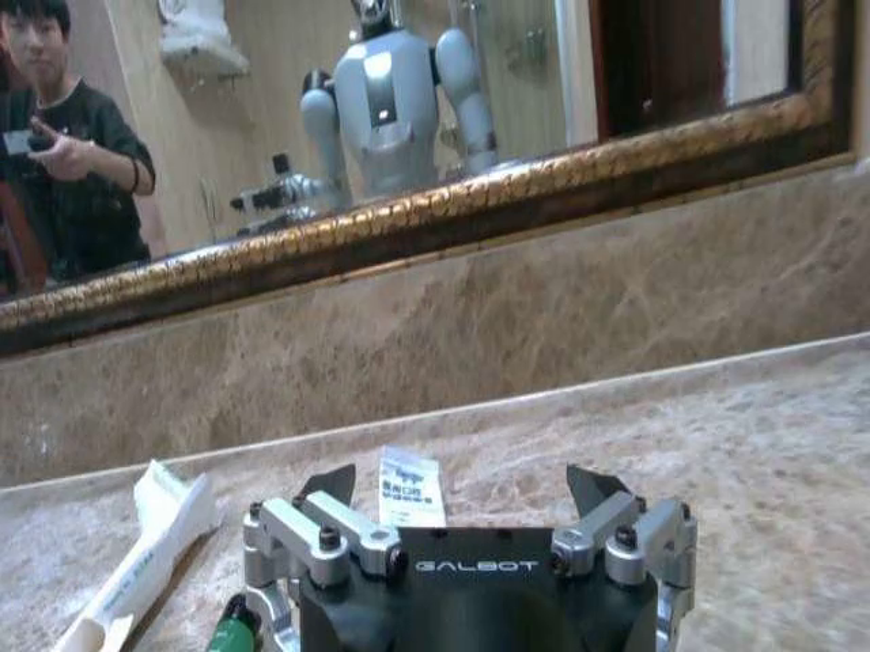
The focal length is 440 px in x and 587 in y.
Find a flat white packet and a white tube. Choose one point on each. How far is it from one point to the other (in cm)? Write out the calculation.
Flat white packet: at (411, 489), depth ≈ 34.7 cm
White tube: at (140, 552), depth ≈ 31.9 cm
Gap in the image plane ≈ 19.6 cm
Depth gap = 34.7 − 31.9 = 2.8 cm
Straight-line distance = √(gap in the image plane² + depth gap²) = √(19.6² + 2.8²) = 19.8 cm
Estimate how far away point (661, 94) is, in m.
1.242
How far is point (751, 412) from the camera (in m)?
0.358
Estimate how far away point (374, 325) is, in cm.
47.1
